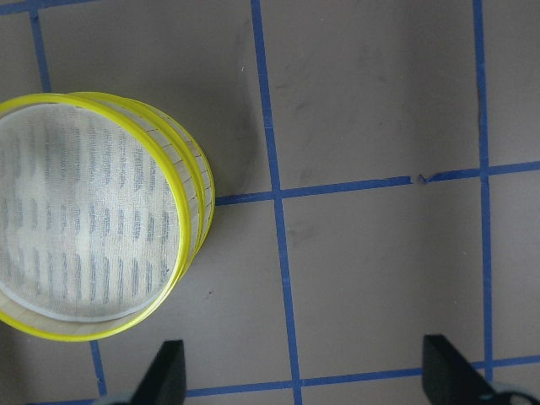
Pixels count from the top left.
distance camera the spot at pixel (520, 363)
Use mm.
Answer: 481 mm
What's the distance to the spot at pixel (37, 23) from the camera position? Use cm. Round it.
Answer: 42 cm
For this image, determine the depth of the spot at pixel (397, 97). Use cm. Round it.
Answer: 43 cm
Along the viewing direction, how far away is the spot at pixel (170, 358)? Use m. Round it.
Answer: 0.13 m
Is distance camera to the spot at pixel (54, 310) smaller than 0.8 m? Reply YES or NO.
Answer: YES
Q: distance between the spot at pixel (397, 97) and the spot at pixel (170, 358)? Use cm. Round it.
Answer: 39 cm
